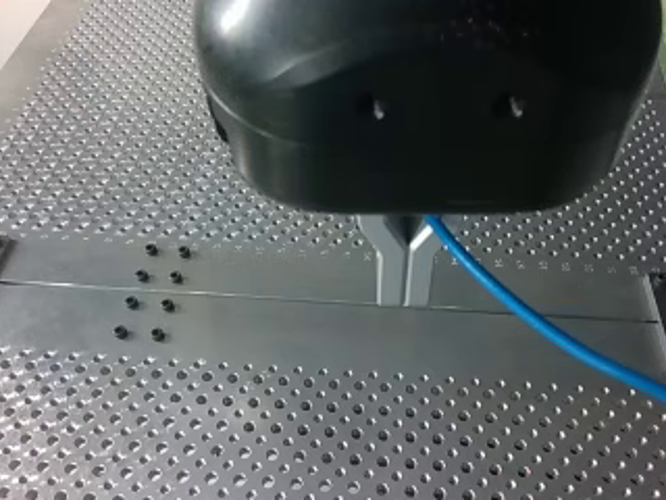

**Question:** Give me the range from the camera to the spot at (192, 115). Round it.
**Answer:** 72 cm

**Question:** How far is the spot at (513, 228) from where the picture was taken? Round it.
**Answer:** 60 cm

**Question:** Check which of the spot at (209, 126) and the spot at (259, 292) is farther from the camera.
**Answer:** The spot at (209, 126)

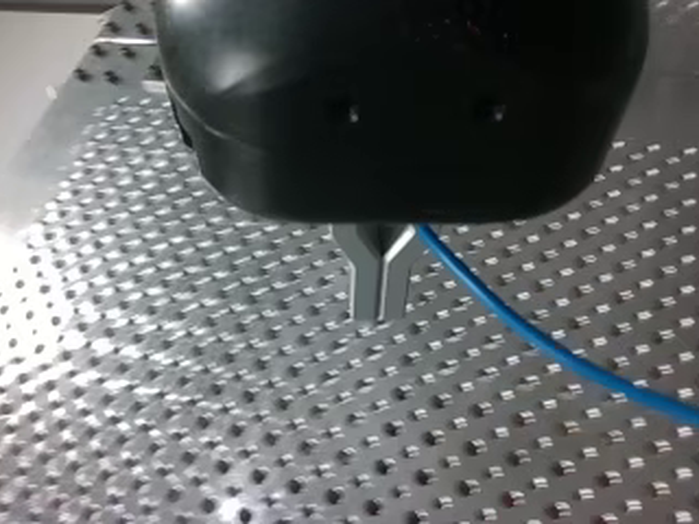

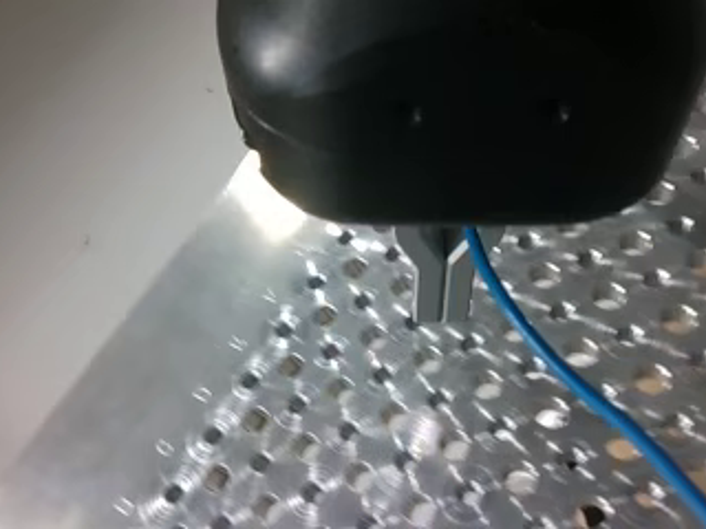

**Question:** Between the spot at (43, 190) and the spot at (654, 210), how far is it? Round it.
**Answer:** 25 cm

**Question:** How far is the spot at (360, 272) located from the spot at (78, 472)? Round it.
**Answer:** 11 cm

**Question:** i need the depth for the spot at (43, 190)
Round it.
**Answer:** 30 cm

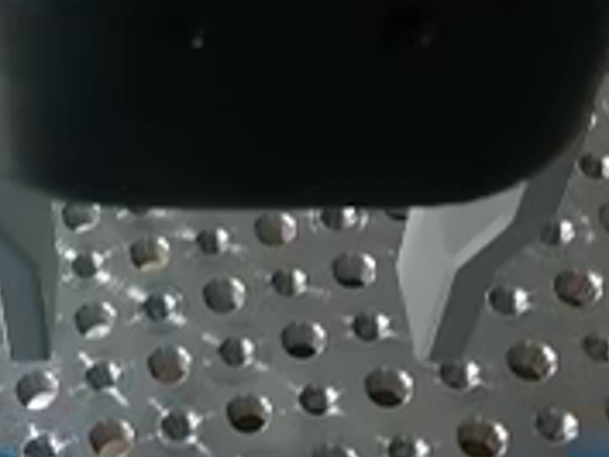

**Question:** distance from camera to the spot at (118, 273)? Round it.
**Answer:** 23 cm

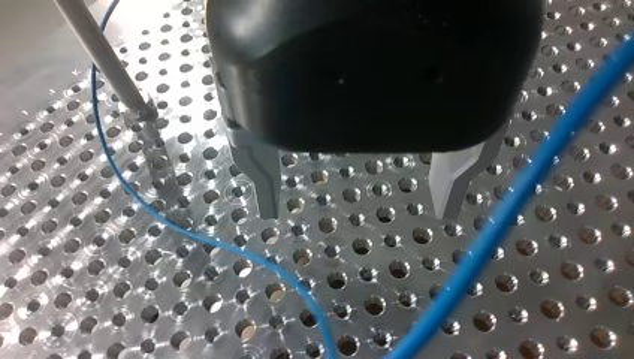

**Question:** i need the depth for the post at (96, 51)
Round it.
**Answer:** 23 cm

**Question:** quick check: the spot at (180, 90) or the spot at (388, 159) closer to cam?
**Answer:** The spot at (388, 159)

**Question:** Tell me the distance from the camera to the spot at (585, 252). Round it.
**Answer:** 20 cm

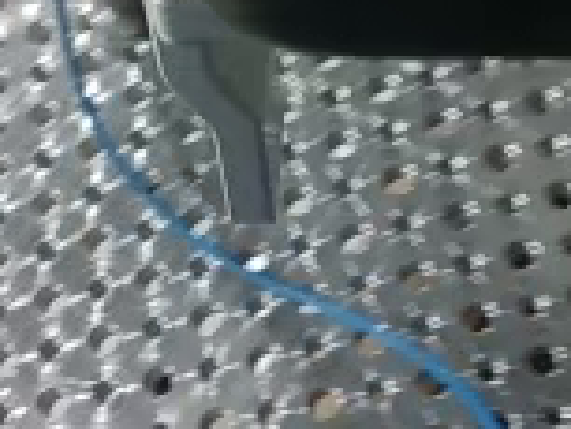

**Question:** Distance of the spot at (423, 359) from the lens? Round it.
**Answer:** 29 cm

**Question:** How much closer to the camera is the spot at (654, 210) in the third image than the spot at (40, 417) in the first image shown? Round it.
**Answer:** 27 cm

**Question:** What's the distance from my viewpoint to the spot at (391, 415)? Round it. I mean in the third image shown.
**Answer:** 20 cm

